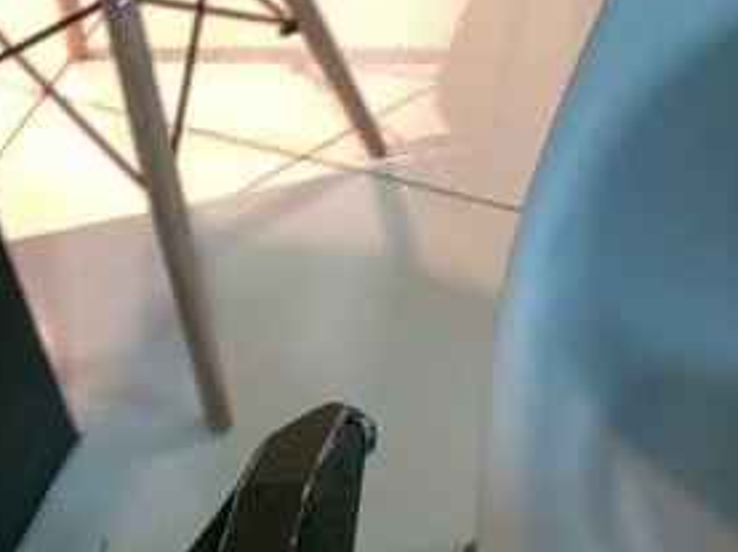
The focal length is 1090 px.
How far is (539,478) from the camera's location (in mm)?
397

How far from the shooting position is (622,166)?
16.26 inches

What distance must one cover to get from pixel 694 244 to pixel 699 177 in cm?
2.6

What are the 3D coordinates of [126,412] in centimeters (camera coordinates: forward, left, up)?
(91.3, 19.6, -11.1)

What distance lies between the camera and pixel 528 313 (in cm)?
43.1

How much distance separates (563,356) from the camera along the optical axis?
0.42 meters

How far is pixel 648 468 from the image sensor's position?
39.6cm

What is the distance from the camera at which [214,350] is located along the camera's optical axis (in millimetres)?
878

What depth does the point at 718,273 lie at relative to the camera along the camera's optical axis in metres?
0.42

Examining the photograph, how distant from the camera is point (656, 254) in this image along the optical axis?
0.42m

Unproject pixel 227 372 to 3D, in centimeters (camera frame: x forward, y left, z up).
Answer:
(94.9, 11.9, -8.2)

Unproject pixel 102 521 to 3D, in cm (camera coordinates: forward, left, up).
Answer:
(85.9, 20.3, -18.9)

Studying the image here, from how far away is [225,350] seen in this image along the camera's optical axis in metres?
0.96

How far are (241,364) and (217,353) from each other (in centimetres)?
8.3
